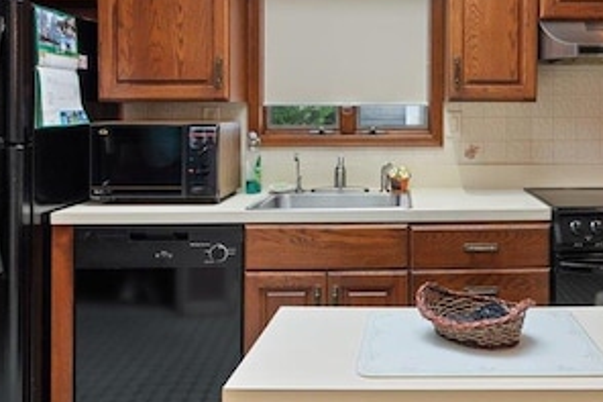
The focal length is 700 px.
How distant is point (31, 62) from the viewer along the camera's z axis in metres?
2.58

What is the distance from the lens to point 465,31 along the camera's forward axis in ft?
9.12

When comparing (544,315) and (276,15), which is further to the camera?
(276,15)

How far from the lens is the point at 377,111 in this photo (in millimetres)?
3295

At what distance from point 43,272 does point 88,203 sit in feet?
1.05

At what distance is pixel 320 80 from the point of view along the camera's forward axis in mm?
3269

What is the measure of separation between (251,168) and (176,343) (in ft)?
2.91

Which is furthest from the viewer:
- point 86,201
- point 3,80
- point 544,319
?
point 86,201

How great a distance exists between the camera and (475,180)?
320 cm

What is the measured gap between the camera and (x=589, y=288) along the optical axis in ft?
8.25

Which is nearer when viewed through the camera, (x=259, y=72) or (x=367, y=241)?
(x=367, y=241)

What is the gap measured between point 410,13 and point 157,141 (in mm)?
1265

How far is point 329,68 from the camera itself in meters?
3.26

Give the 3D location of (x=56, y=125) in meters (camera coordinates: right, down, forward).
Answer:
(-0.87, -0.29, 2.73)

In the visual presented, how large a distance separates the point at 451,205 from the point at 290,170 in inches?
35.5

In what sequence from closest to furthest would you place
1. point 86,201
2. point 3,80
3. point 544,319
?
point 544,319
point 3,80
point 86,201

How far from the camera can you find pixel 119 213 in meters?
2.74

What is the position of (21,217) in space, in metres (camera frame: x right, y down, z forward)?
(-0.93, 0.04, 2.62)

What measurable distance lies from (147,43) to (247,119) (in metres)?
0.60

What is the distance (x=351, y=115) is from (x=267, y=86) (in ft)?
1.34

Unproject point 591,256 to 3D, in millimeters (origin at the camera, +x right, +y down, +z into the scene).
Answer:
(1077, 210, 2502)

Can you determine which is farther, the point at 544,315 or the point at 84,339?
the point at 84,339

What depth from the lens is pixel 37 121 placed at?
2.62 meters
